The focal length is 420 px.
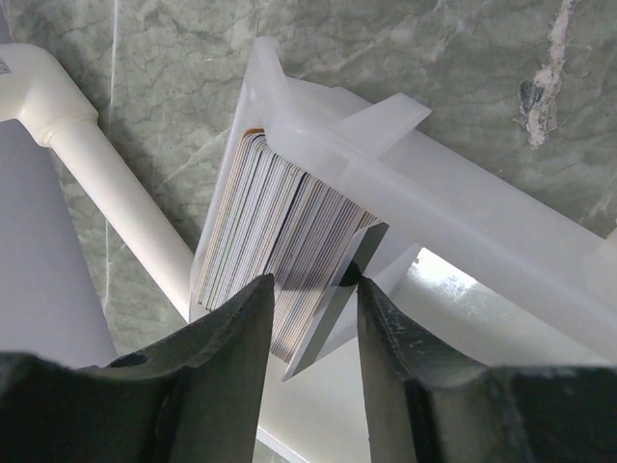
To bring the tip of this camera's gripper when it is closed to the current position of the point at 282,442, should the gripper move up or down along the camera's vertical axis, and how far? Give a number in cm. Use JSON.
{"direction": "down", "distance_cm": 5.9}

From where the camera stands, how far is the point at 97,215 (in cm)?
27.8

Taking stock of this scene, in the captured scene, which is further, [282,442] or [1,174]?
[1,174]

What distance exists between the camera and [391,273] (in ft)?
0.56

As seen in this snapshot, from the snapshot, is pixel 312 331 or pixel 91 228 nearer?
pixel 312 331

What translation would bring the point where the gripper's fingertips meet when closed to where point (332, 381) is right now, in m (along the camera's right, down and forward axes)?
(0.008, 0.045, 0.026)

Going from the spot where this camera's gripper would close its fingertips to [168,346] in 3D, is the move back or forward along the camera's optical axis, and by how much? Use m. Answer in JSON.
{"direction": "back", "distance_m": 0.065}

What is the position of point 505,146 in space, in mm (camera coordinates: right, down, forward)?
(74, -32, 151)

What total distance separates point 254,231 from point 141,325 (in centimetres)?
21.2

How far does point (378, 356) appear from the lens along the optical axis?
0.09 meters

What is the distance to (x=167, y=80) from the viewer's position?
0.21 meters

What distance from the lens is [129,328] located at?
0.32m

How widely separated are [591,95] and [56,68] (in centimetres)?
24.4

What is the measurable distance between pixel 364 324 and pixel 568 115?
102mm

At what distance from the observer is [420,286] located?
0.19 m

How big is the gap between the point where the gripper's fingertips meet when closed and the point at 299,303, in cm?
0.9

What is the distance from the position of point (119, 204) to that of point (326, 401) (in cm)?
14.7

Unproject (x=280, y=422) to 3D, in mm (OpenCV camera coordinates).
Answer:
(-11, 72, 158)

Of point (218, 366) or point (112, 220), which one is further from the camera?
point (112, 220)

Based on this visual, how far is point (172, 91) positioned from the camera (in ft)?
0.69

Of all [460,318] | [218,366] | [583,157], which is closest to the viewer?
[218,366]

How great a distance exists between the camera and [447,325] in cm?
19.2

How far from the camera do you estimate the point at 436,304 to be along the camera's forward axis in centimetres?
19.1

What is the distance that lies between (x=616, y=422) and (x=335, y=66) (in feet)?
0.53

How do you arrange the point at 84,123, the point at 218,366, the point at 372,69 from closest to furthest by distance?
the point at 218,366 < the point at 372,69 < the point at 84,123

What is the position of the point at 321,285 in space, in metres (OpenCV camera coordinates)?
(0.005, 0.018, 0.143)

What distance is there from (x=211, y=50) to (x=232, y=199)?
0.299ft
